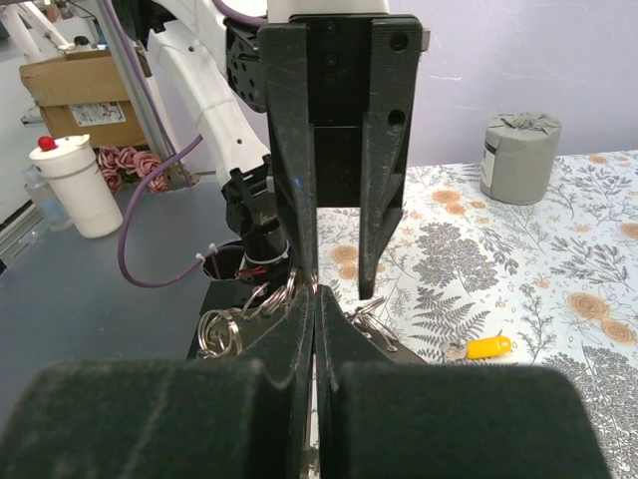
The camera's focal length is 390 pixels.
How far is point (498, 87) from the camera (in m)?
0.720
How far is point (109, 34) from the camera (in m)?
0.651
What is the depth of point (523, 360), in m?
0.397
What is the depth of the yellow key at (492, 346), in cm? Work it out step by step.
Physical size: about 4.4 cm
Edges: (468, 351), (511, 343)
Size in the image = sqrt((511 - 468)^2 + (351 - 343)^2) = 44 px
Depth = focal length * physical size / size in the image = 390 * 4.4 / 44 = 39.0 cm
